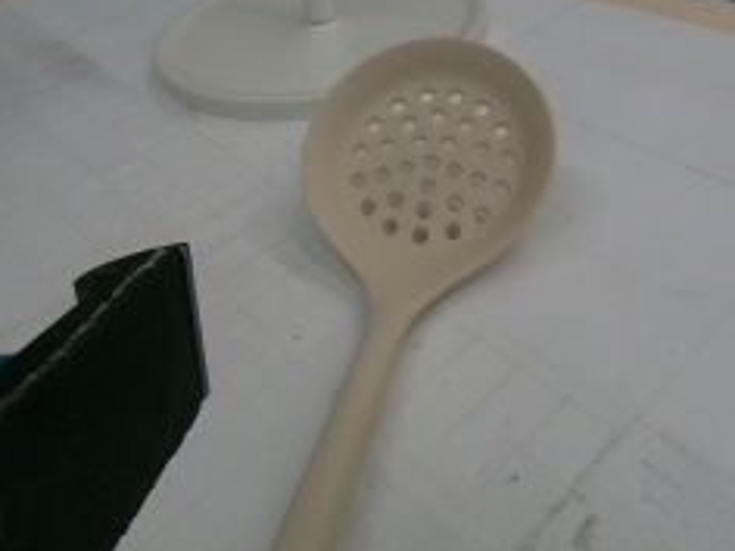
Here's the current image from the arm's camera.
How far is the surface at column 409, row 126 from where the picture was taken, in centimetres? Number only.
27.1
The surface at column 256, row 82: less than 90 centimetres from camera?
yes
Please tell me the depth of the surface at column 73, row 343 as seen from the camera. Give it in centimetres. Number only.
6.8
Taking the surface at column 428, row 166 as the closer one, how much farther is the surface at column 400, row 17, in centimetres? Number only.
14.9
For the log: distance between the surface at column 400, row 17 and the surface at column 409, row 126, in centimetres? Number only.
17.8
So how far away from us is the surface at column 705, row 350 in this picture, in centimetres? Number only.
20.7
Calculate the distance from the surface at column 256, row 82 to the surface at column 428, row 166. Give it in centimetres. Number only.
15.4
